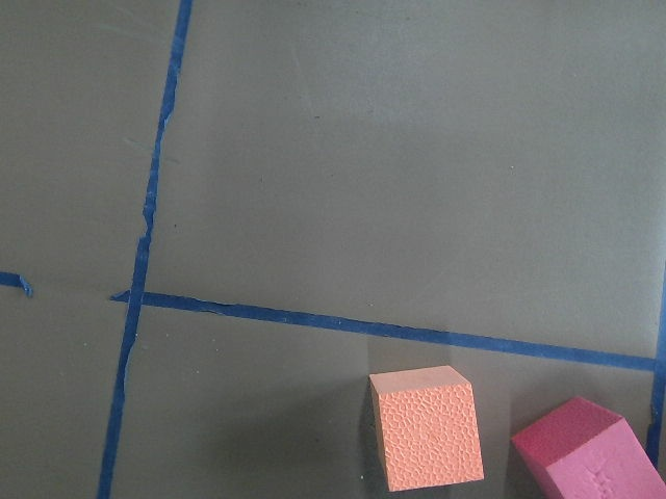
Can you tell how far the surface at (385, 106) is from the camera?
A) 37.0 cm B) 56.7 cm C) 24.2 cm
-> A) 37.0 cm
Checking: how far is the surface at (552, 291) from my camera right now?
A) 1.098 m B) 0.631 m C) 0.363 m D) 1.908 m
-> C) 0.363 m
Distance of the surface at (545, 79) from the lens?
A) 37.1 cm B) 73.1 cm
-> A) 37.1 cm
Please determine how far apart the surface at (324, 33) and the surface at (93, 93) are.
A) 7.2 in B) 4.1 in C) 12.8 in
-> A) 7.2 in
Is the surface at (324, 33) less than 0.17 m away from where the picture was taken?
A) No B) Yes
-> A) No
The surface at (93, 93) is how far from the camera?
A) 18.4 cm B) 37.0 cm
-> B) 37.0 cm
